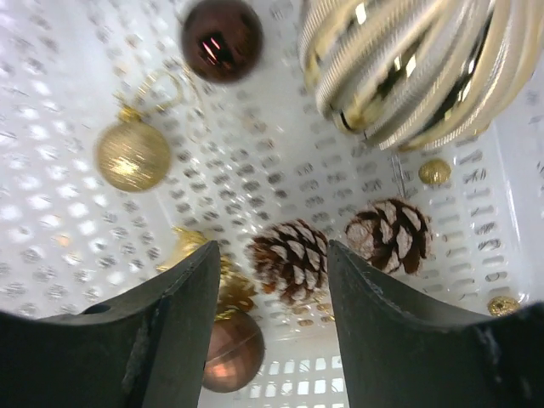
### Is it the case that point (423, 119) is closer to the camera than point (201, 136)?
Yes

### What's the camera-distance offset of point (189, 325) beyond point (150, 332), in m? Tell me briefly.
Close to 0.029 meters.

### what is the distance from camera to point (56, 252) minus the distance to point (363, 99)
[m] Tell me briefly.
0.150 meters behind.

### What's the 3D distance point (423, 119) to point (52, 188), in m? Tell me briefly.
About 0.238 meters apart.

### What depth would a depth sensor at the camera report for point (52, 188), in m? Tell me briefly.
Close to 0.229 meters.

